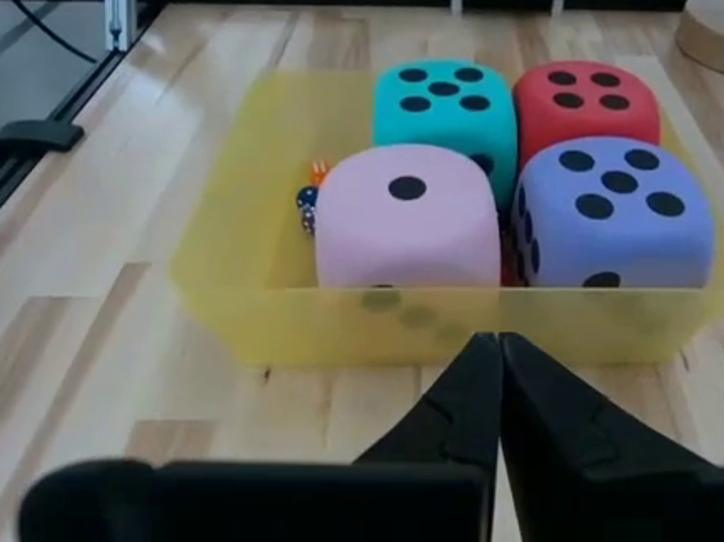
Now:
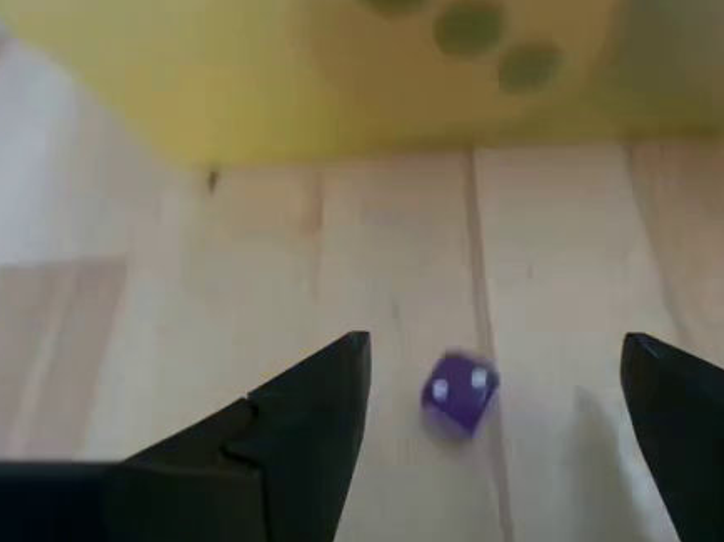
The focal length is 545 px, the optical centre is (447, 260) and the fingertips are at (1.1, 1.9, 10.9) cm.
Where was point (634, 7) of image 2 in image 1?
[502, 314]
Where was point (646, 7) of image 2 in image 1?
[508, 314]
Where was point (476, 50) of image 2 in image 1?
[422, 326]
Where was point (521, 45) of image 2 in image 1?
[446, 325]
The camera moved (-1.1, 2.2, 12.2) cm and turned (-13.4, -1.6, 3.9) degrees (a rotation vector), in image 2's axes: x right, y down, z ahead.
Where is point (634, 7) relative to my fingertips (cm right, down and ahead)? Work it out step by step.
In image 1: (502, 314)
Lens distortion: small
With the camera's turn undone = (502, 314) rotated by (13.4, 1.6, -3.9) degrees = (517, 182)
Parallax in y = 182 − 7 = 175 px
Pixels from centre = 182 − 260 = -78 px
Depth = (focal length × move down − pixels from centre × move ahead) / parallax = (545 × 2.2 − (-78) × 12.2) / 175 = (1199 − (-951.6)) / 175 = 2150.6 / 175 = 12.3 cm
Right of the camera = (x − centre x) × depth / focal length = (634 − 447) × 12.3 / 545 = 4.2 cm
Down from the camera = (y − centre y) × depth / focal length = (7 − 260) × 12.3 / 545 = -5.7 cm
From the fingertips = (right, down, depth) − fingertips = (4.2, -5.7, 12.3) − (1.1, 1.9, 10.9) = (3.1, -7.6, 1.4) cm
Is that point where the fingertips would close? no
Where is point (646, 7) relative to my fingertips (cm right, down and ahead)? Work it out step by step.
In image 1: (508, 314)
Lens distortion: small
With the camera's turn undone = (508, 314) rotated by (13.4, 1.6, -3.9) degrees = (523, 181)
Parallax in y = 181 − 7 = 174 px
Pixels from centre = 181 − 260 = -79 px
Depth = (focal length × move down − pixels from centre × move ahead) / parallax = (545 × 2.2 − (-79) × 12.2) / 174 = (1199 − (-963.8)) / 174 = 2162.8 / 174 = 12.4 cm
Right of the camera = (x − centre x) × depth / focal length = (646 − 447) × 12.4 / 545 = 4.5 cm
Down from the camera = (y − centre y) × depth / focal length = (7 − 260) × 12.4 / 545 = -5.8 cm
From the fingertips = (right, down, depth) − fingertips = (4.5, -5.8, 12.4) − (1.1, 1.9, 10.9) = (3.4, -7.7, 1.5) cm
Is that point where the fingertips would close? no
